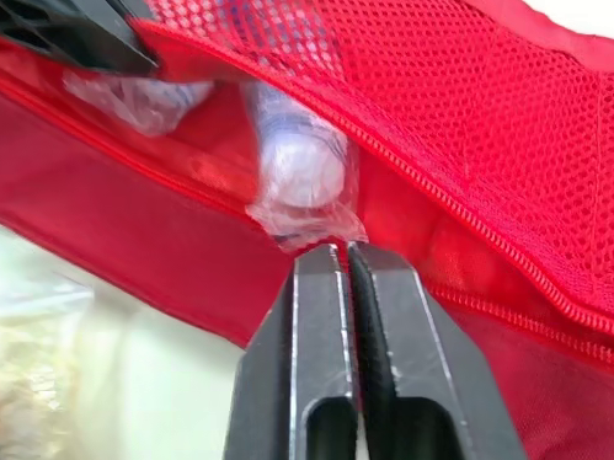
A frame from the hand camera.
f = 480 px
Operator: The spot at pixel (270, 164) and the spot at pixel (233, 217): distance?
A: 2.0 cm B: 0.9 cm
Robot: A
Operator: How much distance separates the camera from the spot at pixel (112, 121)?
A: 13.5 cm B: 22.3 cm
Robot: A
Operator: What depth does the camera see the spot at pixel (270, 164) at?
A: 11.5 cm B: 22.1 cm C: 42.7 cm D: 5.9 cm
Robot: A
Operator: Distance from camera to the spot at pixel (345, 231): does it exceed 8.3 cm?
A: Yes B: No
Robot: A
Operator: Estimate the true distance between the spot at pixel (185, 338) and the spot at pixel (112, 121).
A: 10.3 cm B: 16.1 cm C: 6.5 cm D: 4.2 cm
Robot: C
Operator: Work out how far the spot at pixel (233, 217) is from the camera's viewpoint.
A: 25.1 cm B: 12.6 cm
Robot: B
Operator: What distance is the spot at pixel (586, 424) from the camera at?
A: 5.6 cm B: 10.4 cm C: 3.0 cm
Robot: B
